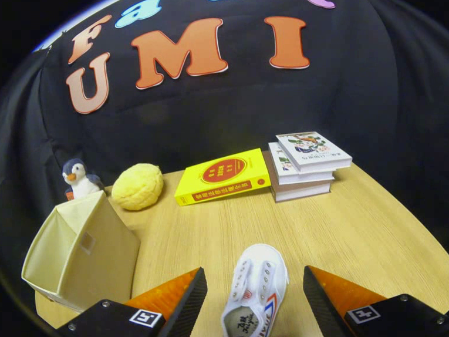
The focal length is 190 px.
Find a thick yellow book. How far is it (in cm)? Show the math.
Pixel: (229, 175)
Opposite edges: (176, 188), (266, 166)
Apparent span = sqrt((266 - 176)^2 + (188 - 166)^2) = 93 px
True span ≈ 25.8 cm
Depth = focal length * true span / apparent span = 190 * 25.8 / 93 = 52.7 cm
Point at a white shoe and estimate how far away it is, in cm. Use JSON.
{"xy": [260, 272], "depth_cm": 25.4}
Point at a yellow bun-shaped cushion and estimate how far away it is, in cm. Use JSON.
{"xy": [138, 185], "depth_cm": 46.7}
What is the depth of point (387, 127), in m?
0.663
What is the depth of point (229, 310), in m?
0.191
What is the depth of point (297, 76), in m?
0.584
